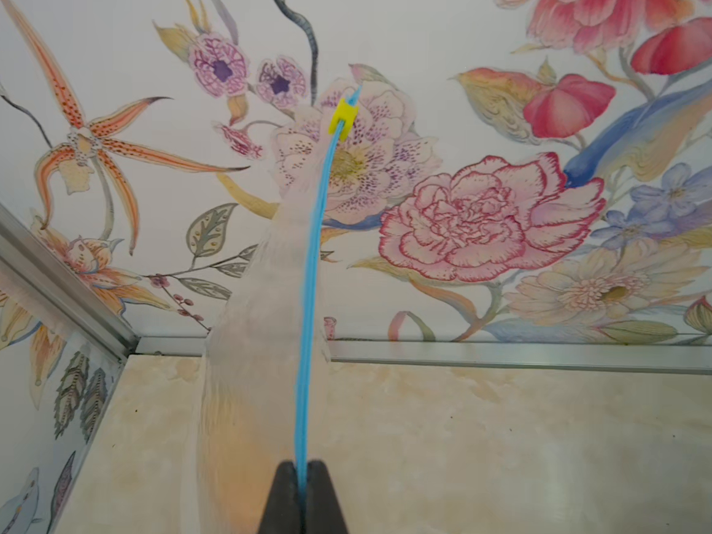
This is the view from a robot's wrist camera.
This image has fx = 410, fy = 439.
Question: Point (x=98, y=304) — depth? Tell me briefly.
Answer: Depth: 46.4 centimeters.

Question: Camera distance of point (x=572, y=521)? Tell me briefly.
Answer: Estimated at 34.6 centimeters.

Question: Checking: how far is point (x=186, y=434) from my camera right now? Tell me briefly.
Answer: 42.7 centimeters from the camera.

Question: Compute the depth of point (x=447, y=431) in camera coordinates. Tell me briefly.
Answer: I'd estimate 39.5 centimeters.

Question: Compute the depth of point (x=88, y=61) in camera coordinates. Tell me briefly.
Answer: I'd estimate 24.2 centimeters.

Question: For this image, determine the depth of point (x=353, y=97). Tell me briefly.
Answer: Maybe 25.4 centimeters.

Question: camera to point (x=493, y=358) distance pls
Tell me briefly.
Answer: Approximately 43.7 centimeters.

